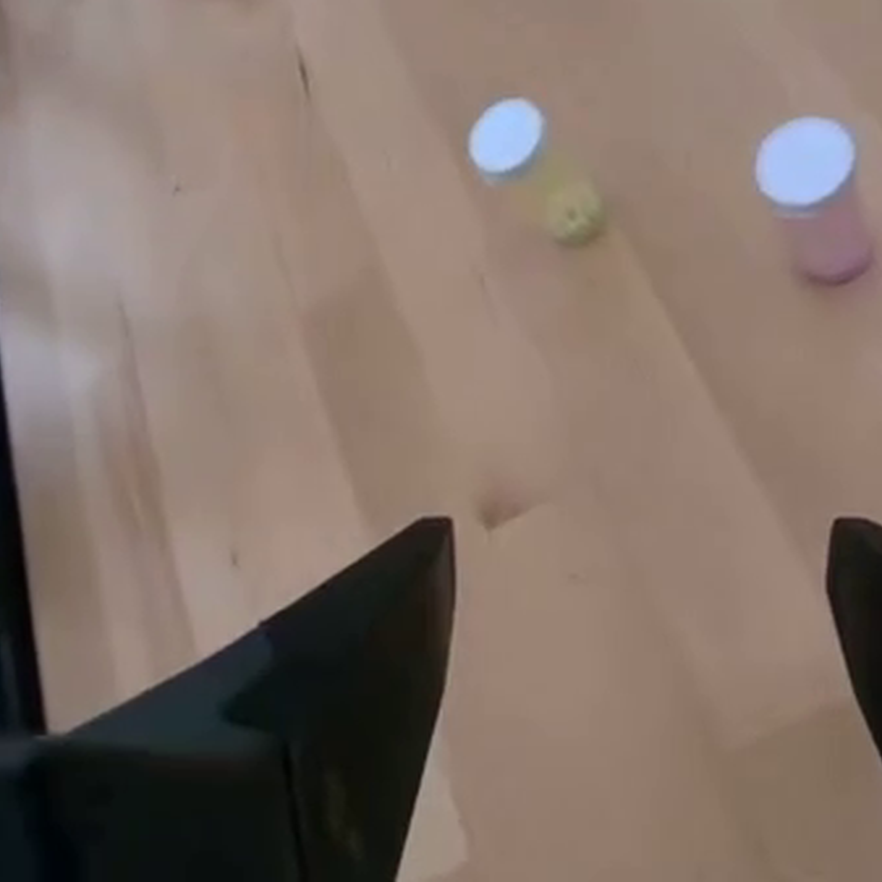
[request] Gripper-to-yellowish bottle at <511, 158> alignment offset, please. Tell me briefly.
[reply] Go 2.6 centimeters left and 3.6 centimeters up.
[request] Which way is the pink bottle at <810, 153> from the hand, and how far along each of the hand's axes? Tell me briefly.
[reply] Move 5.6 centimeters right, 4.0 centimeters up and 14.1 centimeters forward.
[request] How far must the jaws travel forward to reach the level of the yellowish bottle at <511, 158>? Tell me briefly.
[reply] The yellowish bottle at <511, 158> is 18.2 centimeters ahead.
